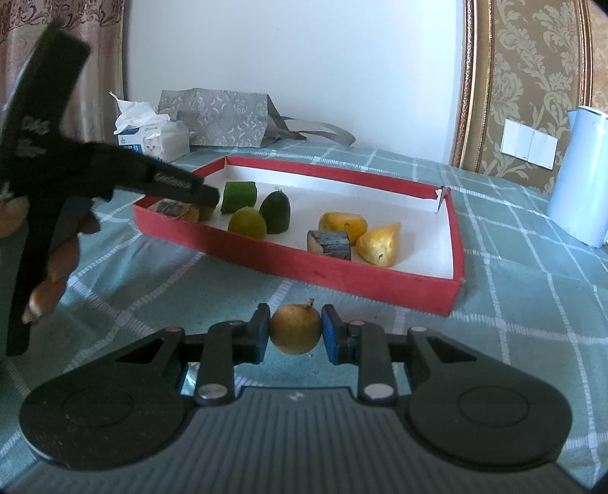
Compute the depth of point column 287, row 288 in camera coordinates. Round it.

22 cm from the camera.

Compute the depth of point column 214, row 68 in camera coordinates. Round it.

81 cm from the camera.

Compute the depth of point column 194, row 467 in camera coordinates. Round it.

3 cm from the camera.

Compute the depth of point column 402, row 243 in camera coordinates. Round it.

27 cm from the camera.

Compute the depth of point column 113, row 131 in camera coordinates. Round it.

98 cm from the camera.

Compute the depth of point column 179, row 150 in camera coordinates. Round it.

54 cm from the camera.

